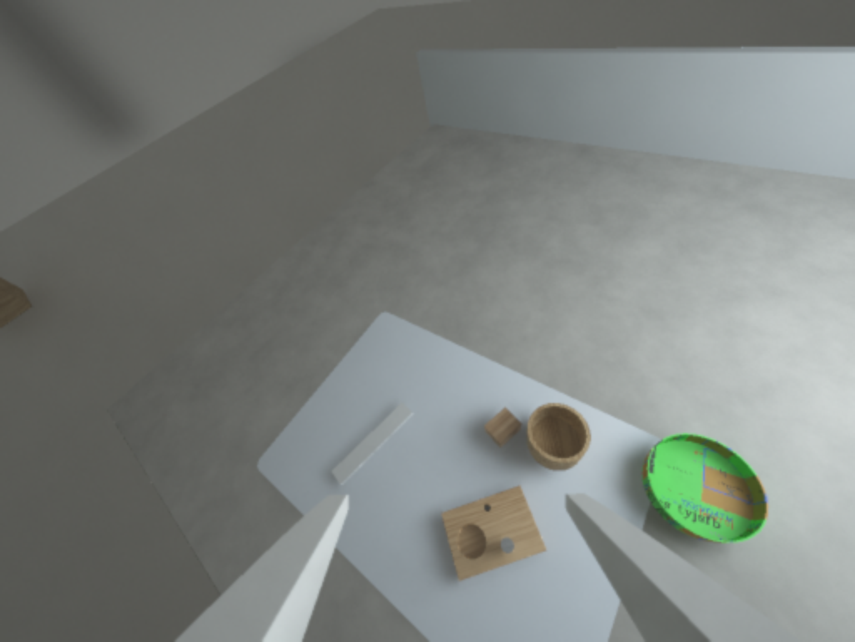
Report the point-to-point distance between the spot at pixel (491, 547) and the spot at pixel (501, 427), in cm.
About 12 centimetres
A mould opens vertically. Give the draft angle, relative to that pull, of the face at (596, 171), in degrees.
About 90°
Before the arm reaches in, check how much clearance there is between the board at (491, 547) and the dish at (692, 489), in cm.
About 12 centimetres
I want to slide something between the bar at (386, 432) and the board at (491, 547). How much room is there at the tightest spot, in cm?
About 11 centimetres
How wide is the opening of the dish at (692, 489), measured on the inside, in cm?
About 9 centimetres
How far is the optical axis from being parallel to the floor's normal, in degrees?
About 37°
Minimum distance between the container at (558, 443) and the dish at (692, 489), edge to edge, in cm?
About 6 centimetres
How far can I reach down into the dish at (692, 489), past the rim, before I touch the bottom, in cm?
About 2 centimetres
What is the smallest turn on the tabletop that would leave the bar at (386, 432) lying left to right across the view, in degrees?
About 43°
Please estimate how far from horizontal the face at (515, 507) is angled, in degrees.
About 0°
